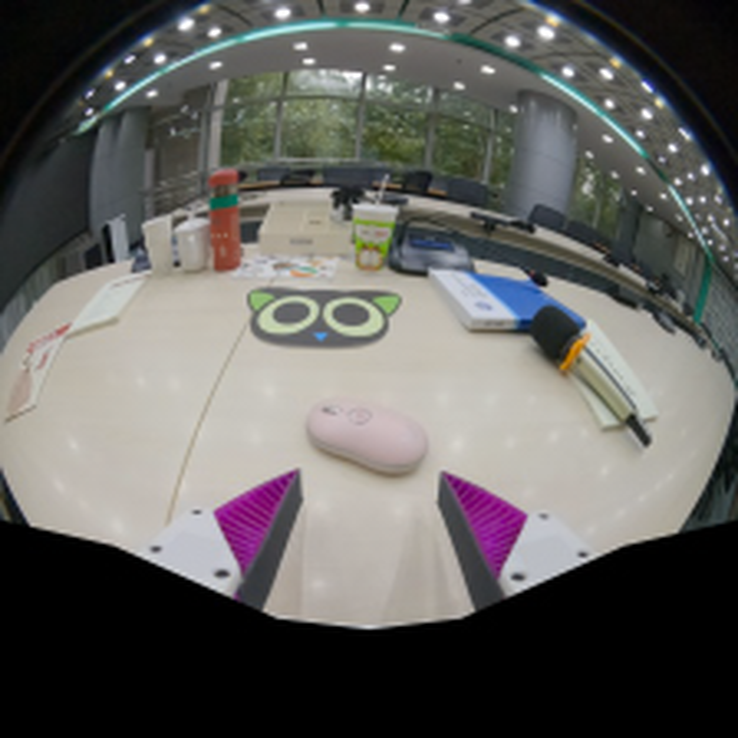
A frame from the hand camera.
- real length of the mouse at x=380, y=439 (centimetres)? A rough figure will do. Leave out the unit.
= 10
- width of the mouse at x=380, y=439 (centimetres)? A rough figure will do. Leave out the unit.
= 5
- For this image, determine the depth of the mouse at x=380, y=439. In centimetres, please. A rough figure will do. Leave out the unit.
= 22
